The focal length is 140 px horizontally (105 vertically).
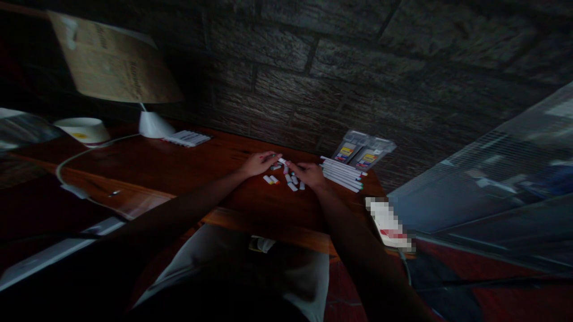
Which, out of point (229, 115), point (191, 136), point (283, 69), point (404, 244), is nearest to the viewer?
point (404, 244)

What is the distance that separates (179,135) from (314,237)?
1.982 feet

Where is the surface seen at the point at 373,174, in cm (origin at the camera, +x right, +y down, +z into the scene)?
(32.4, 6.2, 54.9)

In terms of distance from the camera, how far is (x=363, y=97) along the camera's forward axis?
0.438 meters

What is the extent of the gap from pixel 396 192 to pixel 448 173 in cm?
93.6

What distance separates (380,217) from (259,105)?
2.050 feet

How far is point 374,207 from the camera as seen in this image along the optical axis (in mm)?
411

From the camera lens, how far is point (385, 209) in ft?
1.390

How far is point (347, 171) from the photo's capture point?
0.515 m

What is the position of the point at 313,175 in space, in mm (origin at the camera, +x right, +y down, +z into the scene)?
(62, 46, 374)

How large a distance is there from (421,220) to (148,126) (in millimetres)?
1769

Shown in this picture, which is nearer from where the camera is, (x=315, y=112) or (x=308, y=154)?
(x=315, y=112)

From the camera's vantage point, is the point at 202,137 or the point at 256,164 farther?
the point at 202,137

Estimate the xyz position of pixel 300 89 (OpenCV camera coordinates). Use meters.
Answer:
(0.036, -0.310, 0.457)

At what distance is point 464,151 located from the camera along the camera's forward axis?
2.384m

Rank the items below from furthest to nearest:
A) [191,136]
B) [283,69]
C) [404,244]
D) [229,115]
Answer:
[229,115] > [191,136] > [283,69] > [404,244]

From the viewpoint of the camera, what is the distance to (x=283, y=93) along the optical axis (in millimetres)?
472

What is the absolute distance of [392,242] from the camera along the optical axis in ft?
1.003

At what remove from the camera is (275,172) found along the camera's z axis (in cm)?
44.5

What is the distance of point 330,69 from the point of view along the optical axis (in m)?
0.403

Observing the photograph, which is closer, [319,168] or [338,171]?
[319,168]

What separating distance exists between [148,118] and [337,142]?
63.8 centimetres

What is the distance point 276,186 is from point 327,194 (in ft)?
0.458
